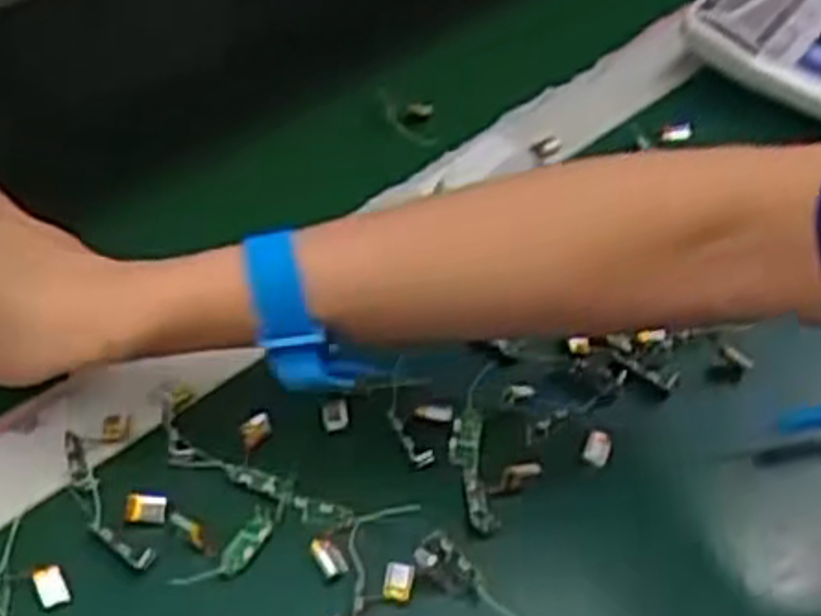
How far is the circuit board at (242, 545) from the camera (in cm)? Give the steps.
Edge pixels: (270, 515), (222, 576)
Actual size ≈ 3.0 cm
Apparent size = √((270 - 222)² + (576 - 515)²) = 78 px
Focal length ≈ 1150 px
Depth = focal length × actual size / apparent size = 1150 × 3.0 / 78 = 44.2 cm
